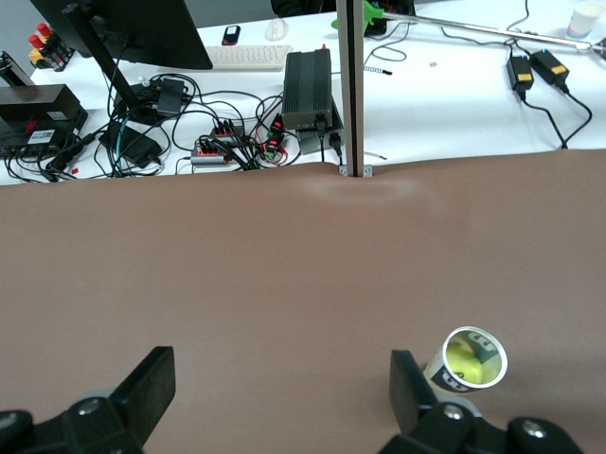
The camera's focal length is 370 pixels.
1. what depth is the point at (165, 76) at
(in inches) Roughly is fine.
It's about 47 inches away.
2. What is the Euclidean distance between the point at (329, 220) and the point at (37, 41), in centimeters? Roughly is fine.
My estimate is 128 centimeters.
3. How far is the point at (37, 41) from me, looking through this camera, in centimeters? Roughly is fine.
That's 129 centimeters.
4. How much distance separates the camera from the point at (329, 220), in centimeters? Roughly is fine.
It's roughly 84 centimeters from the lens.
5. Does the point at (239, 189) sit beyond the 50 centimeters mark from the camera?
yes
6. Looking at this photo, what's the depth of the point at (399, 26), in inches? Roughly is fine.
Somewhere near 46 inches.
